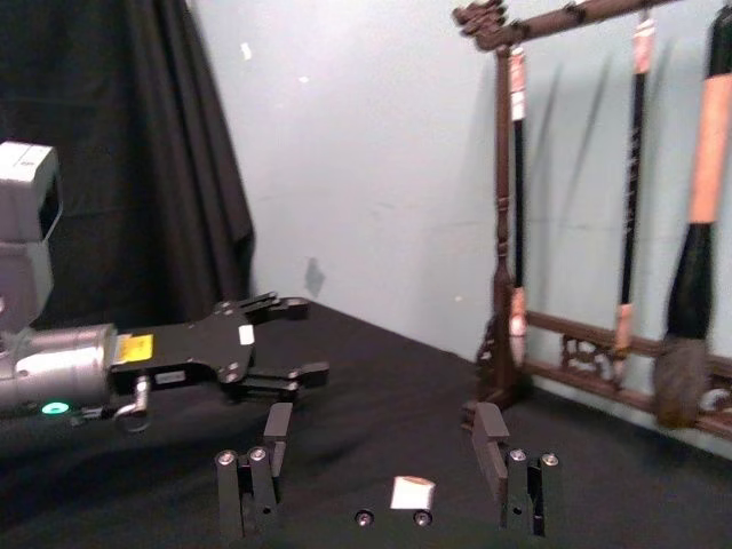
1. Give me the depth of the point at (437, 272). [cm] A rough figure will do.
That's 56 cm.
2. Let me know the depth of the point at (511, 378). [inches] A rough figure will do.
The depth is 17 in.
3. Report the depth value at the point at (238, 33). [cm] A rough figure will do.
Roughly 82 cm.
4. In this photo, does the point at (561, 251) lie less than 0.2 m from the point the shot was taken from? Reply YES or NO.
NO
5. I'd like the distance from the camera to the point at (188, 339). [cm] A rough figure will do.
Maybe 33 cm.
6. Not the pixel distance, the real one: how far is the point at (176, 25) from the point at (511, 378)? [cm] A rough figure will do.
About 88 cm apart.
